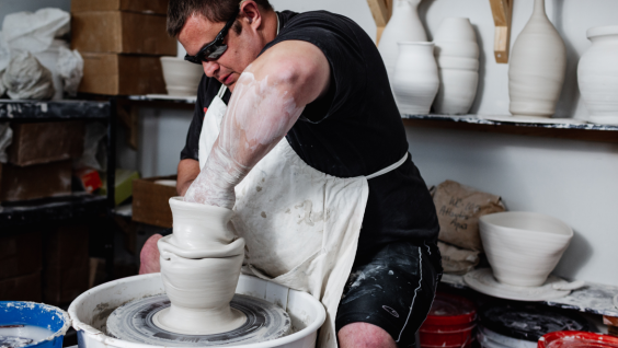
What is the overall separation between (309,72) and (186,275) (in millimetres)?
464

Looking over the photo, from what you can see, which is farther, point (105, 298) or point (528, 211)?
point (528, 211)

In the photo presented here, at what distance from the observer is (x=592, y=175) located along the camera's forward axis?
84.0 inches

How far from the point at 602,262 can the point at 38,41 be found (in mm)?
2791

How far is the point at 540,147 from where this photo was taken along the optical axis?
2216 mm

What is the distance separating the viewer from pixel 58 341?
1009 mm

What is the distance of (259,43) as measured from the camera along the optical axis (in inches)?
56.6

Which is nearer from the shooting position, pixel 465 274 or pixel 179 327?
pixel 179 327

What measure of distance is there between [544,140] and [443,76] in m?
0.47

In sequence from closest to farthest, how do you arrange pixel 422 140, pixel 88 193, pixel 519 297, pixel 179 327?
pixel 179 327 < pixel 519 297 < pixel 422 140 < pixel 88 193

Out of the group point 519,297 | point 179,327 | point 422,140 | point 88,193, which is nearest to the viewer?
point 179,327

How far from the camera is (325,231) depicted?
136cm

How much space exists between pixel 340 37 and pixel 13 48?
231 centimetres

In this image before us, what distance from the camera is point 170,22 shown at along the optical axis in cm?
140

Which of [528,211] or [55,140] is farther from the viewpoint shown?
[55,140]

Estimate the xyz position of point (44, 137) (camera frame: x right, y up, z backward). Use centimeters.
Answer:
(-126, 18, -269)

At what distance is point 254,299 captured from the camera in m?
1.36

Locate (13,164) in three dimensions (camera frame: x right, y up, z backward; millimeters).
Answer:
(-1359, 43, -2592)

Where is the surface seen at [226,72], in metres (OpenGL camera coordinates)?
(-0.21, 0.26, -1.45)

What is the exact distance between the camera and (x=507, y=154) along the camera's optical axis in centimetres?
229

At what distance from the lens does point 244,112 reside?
972 mm

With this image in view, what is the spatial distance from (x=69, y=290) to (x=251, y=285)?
185 cm

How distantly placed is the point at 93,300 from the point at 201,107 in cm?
81
